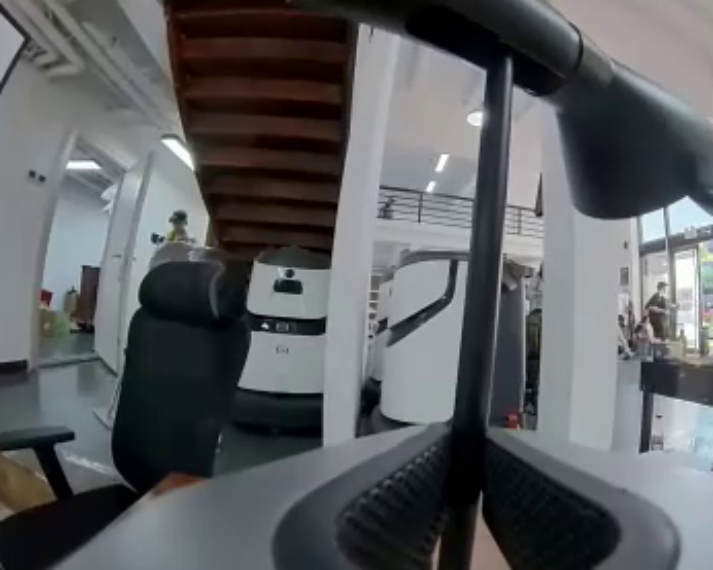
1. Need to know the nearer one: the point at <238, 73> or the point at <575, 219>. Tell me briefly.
Looks like the point at <575, 219>.
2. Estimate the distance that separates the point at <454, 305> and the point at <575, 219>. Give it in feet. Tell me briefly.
Around 2.1 ft, point to point.
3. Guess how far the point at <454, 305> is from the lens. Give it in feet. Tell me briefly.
Close to 4.4 ft.
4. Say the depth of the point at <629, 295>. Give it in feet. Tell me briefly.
Maybe 17.2 ft.
